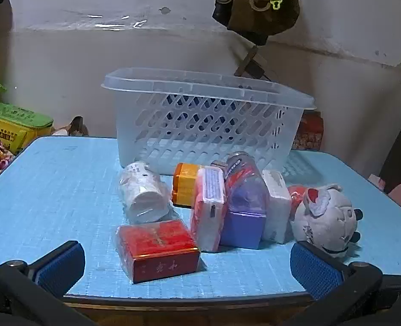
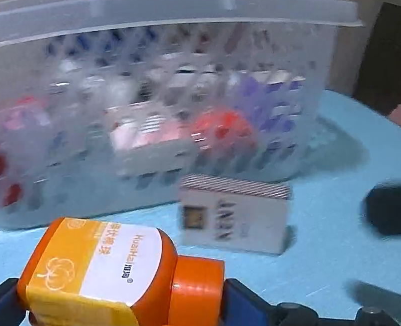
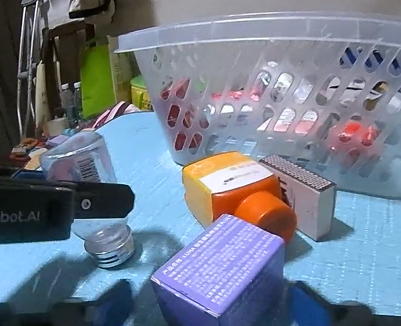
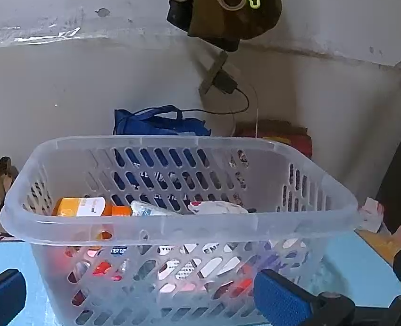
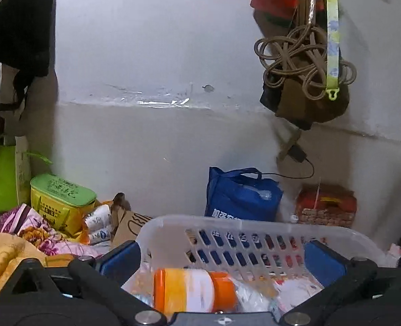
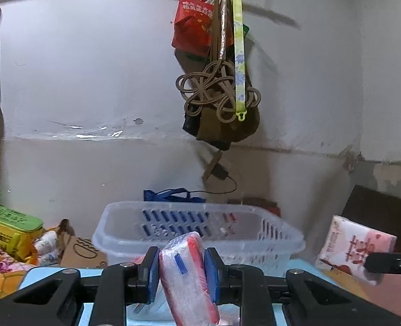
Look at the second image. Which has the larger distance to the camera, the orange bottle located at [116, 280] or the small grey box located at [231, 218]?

Looks like the small grey box.

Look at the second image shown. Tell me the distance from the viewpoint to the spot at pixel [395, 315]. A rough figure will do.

Estimated at 16 centimeters.

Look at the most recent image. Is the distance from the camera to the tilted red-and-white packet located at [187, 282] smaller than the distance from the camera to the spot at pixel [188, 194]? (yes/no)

Yes.

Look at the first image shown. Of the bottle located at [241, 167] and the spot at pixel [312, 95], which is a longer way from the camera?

That's the spot at pixel [312, 95].

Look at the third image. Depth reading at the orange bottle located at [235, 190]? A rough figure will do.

It's roughly 19 centimeters from the lens.

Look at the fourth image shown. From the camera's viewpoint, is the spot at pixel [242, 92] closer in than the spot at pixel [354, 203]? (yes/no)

No.

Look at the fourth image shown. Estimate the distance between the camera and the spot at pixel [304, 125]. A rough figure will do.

It's roughly 116 centimeters from the lens.

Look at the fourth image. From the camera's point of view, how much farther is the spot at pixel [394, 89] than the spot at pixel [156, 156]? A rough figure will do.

79 centimeters behind.

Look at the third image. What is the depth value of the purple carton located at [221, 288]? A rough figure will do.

Maybe 12 centimeters.

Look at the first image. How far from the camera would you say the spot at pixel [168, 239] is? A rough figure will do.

It's about 26 centimeters away.

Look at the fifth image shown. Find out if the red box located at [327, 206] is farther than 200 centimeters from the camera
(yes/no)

No.

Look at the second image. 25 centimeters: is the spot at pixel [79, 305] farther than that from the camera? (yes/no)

No.

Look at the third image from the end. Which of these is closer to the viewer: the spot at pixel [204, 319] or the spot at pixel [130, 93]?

It's the spot at pixel [204, 319].

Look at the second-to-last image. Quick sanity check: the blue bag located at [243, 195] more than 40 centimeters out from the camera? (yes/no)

Yes.

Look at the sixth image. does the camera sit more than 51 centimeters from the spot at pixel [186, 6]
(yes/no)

Yes.

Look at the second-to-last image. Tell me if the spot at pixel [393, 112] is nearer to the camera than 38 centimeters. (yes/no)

No.

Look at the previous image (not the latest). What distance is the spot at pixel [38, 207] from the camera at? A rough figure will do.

Roughly 84 centimeters.

